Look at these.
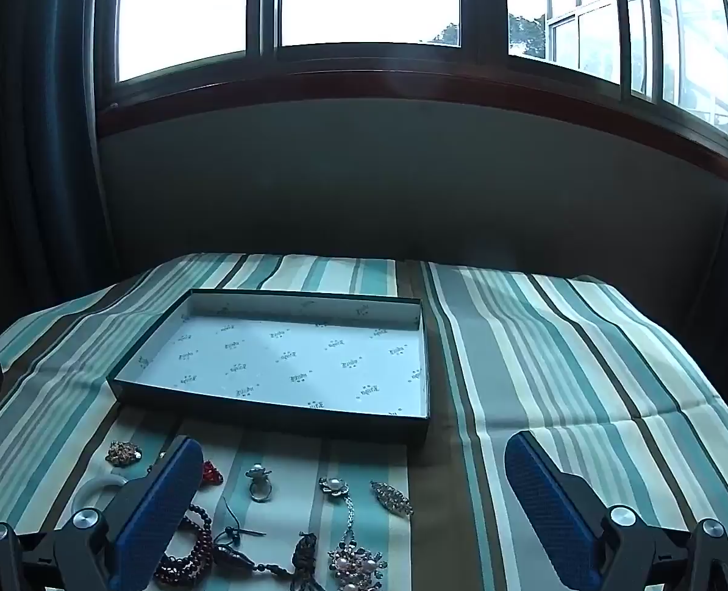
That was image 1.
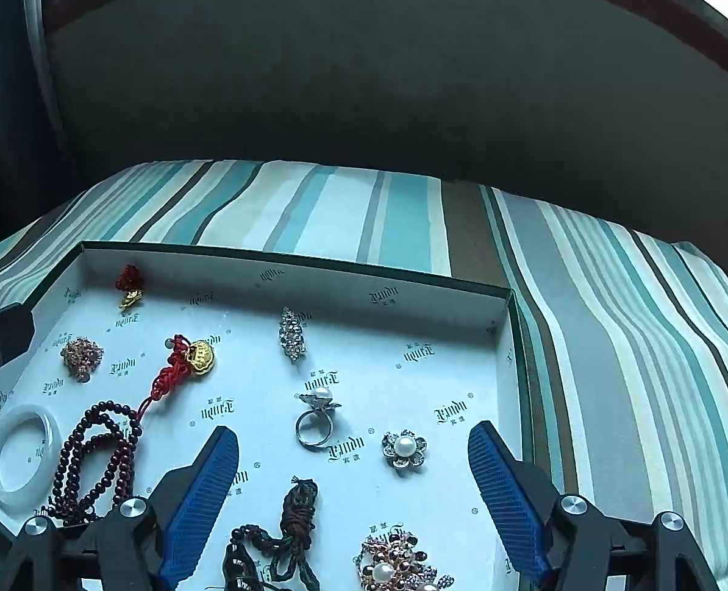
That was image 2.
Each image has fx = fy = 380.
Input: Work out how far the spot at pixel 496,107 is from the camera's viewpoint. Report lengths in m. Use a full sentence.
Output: The estimated depth of the spot at pixel 496,107 from the camera is 0.556 metres.
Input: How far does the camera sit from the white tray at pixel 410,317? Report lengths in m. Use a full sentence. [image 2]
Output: Relative to the camera, the white tray at pixel 410,317 sits at a depth of 0.231 metres.
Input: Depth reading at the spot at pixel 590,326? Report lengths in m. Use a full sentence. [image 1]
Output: The spot at pixel 590,326 sits 0.492 metres from the camera.
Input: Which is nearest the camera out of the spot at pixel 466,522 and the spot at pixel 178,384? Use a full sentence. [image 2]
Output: Depth-wise, of the spot at pixel 466,522 and the spot at pixel 178,384, the nearer is the spot at pixel 466,522.
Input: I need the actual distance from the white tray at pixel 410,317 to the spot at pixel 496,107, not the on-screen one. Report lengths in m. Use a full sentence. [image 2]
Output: A string stretched from the white tray at pixel 410,317 to the spot at pixel 496,107 would measure 0.511 metres.
